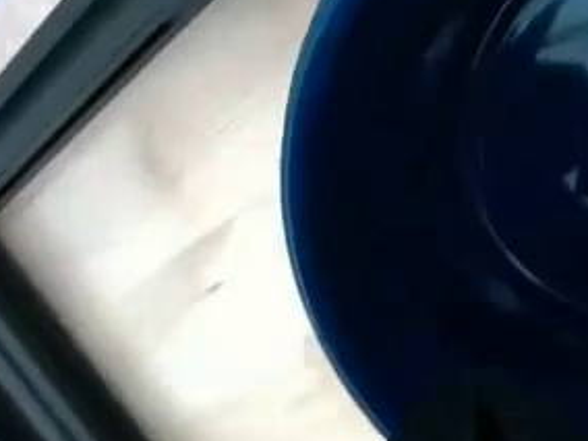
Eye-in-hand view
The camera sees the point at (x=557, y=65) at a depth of 15 cm.
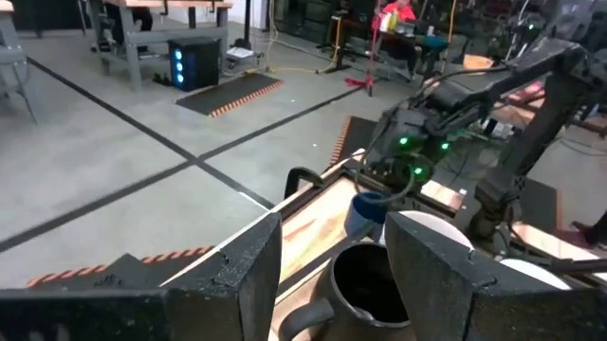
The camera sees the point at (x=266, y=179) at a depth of 237 cm.
